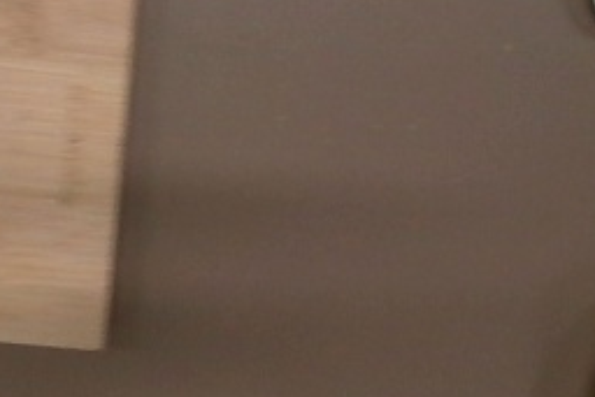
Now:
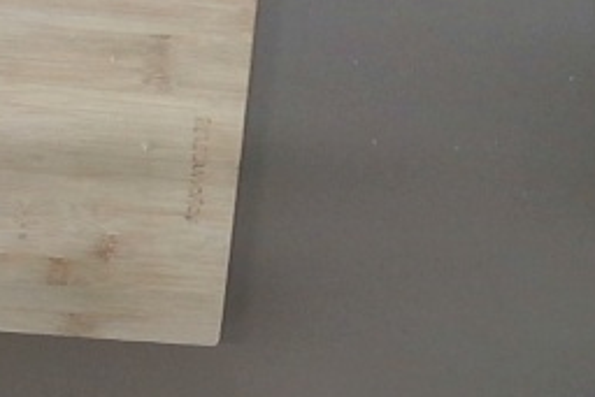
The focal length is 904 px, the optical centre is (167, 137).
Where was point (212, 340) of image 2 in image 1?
[95, 343]
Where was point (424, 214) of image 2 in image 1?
[339, 202]
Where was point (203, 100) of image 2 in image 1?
[78, 66]
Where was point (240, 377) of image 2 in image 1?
[131, 386]
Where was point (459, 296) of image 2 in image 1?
[381, 296]
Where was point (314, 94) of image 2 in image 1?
[210, 61]
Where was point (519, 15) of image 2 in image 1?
out of view
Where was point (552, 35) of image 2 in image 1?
out of view
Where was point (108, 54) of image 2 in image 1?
out of view
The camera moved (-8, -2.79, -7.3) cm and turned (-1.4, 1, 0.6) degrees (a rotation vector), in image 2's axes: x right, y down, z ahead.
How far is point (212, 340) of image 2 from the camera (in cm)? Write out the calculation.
In image 1: (95, 343)
Lens distortion: small
Without the rotation = (95, 343) rotated by (1.4, -1, -0.6) degrees = (82, 321)
Parallax in x = 82 − 212 = -130 px
Pixels from centre = 82 − 167 = -85 px
Depth = (focal length × move right − pixels from centre × move ahead) / parallax = (904 × (-8) − (-85) × (-7.3)) / (-130) = (-7232 − 620.5) / (-130) = -7852.5 / (-130) = 60.4 cm
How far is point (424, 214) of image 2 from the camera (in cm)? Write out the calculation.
In image 1: (339, 202)
Lens distortion: small
Without the rotation = (339, 202) rotated by (1.4, -1, -0.6) degrees = (323, 178)
Parallax in x = 323 − 424 = -101 px
Pixels from centre = 323 − 167 = 156 px
Depth = (focal length × move right − pixels from centre × move ahead) / parallax = (904 × (-8) − 156 × (-7.3)) / (-101) = (-7232 − (-1138.8)) / (-101) = -6093.2 / (-101) = 60.3 cm
